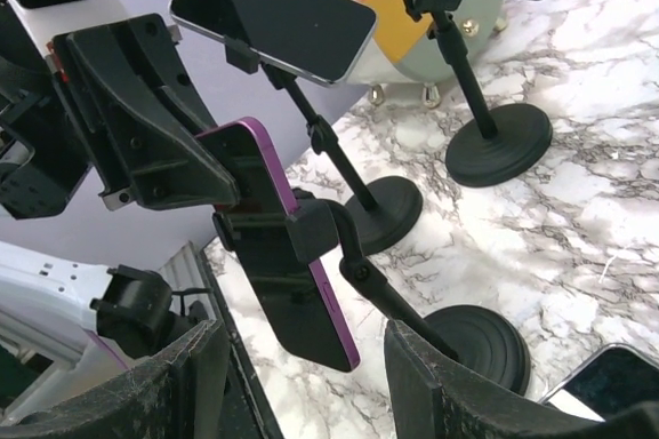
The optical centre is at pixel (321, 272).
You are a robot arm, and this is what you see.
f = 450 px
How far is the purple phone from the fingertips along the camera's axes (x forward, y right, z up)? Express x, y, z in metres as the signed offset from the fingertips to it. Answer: (0.091, -0.009, 0.009)
